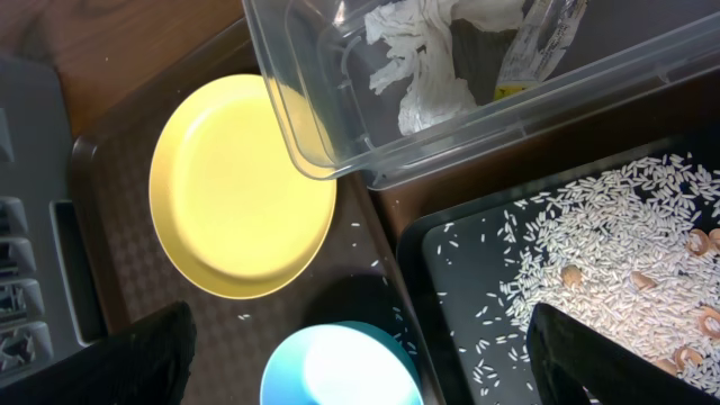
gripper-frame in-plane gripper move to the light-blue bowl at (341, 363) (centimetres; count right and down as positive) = [-1, 16]
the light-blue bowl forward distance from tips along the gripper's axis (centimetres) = 14
